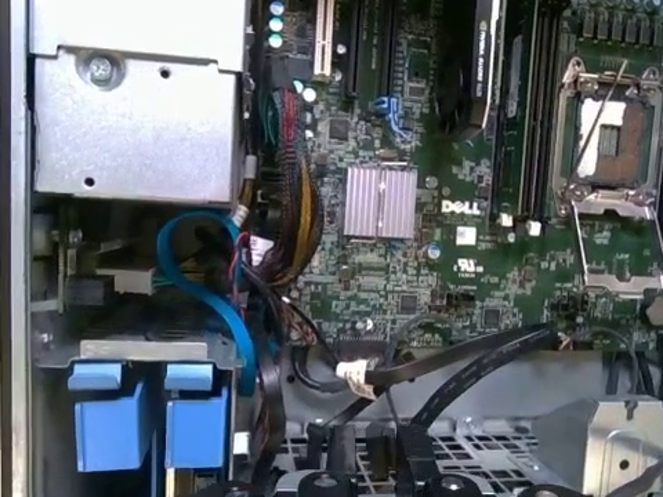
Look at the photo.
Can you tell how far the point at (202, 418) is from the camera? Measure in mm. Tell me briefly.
The point at (202, 418) is at a depth of 196 millimeters.
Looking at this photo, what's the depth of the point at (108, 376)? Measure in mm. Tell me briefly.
The point at (108, 376) is at a depth of 186 millimeters.
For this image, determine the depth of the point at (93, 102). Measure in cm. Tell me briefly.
The range from the camera to the point at (93, 102) is 17.7 centimeters.
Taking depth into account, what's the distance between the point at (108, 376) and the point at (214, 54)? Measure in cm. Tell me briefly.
Taking depth into account, the point at (108, 376) and the point at (214, 54) are 11.4 centimeters apart.
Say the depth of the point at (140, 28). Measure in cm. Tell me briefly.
The camera sees the point at (140, 28) at a depth of 17.7 centimeters.
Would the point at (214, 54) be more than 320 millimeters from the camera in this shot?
No.
